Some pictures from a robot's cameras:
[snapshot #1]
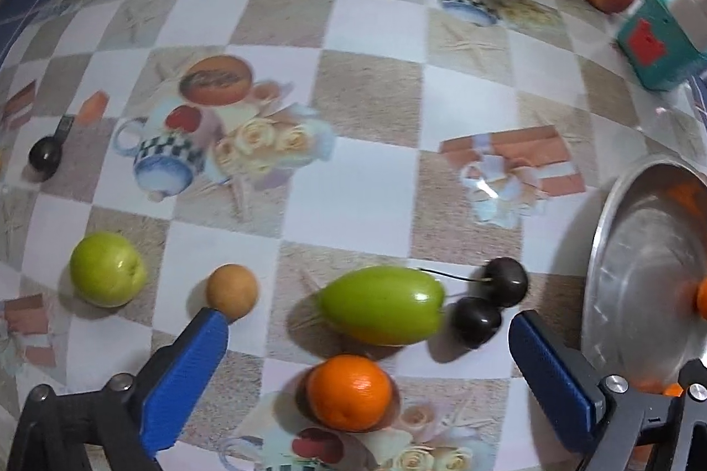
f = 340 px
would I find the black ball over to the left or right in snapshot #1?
Right.
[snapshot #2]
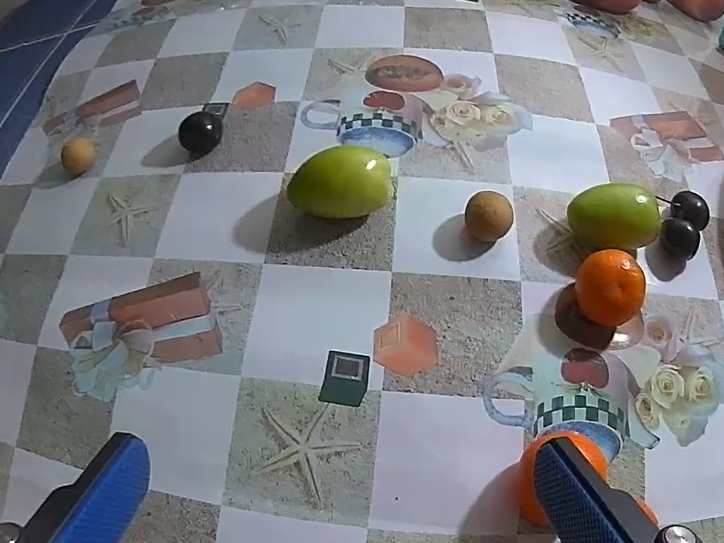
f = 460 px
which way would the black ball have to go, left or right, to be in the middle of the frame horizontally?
Right.
